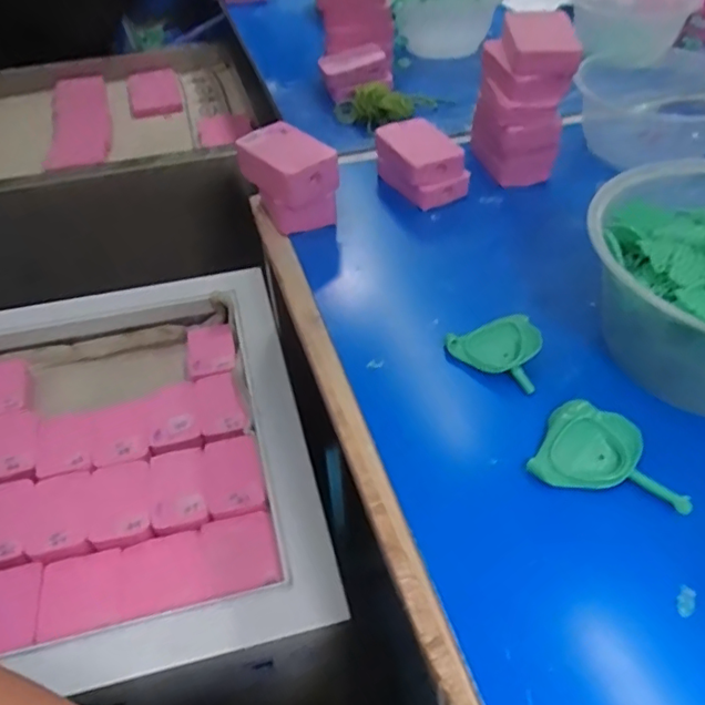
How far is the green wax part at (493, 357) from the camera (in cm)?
36.7
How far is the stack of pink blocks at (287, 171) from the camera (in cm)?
47.0
